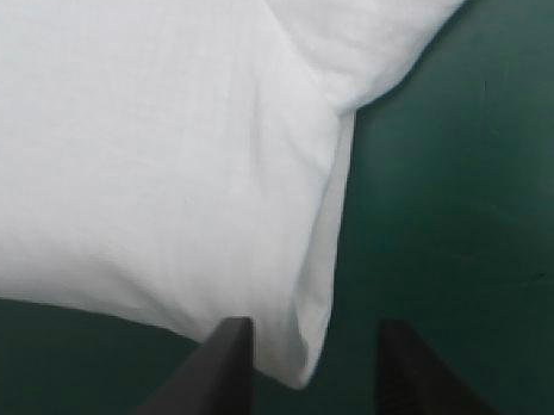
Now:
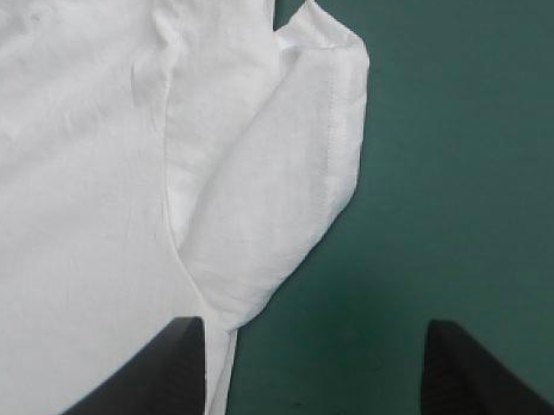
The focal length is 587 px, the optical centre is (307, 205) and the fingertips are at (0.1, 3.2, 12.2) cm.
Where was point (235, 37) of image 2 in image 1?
out of view
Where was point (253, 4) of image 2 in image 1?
out of view
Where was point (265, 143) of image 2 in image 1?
out of view
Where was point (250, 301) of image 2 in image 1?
[382, 51]
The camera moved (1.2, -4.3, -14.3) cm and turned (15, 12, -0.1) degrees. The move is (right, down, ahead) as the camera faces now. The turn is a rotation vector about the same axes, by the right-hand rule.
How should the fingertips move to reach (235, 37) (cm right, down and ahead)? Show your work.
Match in image 1: out of view, so can't triangulate
Depth ~ 30.1 cm
Right of the camera = (x - centre x) * depth / focal length = (235 - 307) * 30.1 / 587 = -3.7 cm
Down from the camera = (y - centre y) * depth / focal length = (37 - 205) * 30.1 / 587 = -8.6 cm
Offset = (right, down, depth) - fingertips = (-3.7, -8.6, 30.1) - (0.1, 3.2, 12.2) = (-3.8, -11.8, 17.9) cm
Between the fingers? no
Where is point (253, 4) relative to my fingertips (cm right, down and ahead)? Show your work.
Match in image 1: out of view, so can't triangulate
Depth ~ 30.0 cm
Right of the camera = (x - centre x) * depth / focal length = (253 - 307) * 30.0 / 587 = -2.8 cm
Down from the camera = (y - centre y) * depth / focal length = (4 - 205) * 30.0 / 587 = -10.3 cm
Offset = (right, down, depth) - fingertips = (-2.8, -10.3, 30.0) - (0.1, 3.2, 12.2) = (-2.9, -13.5, 17.8) cm
Between the fingers? no
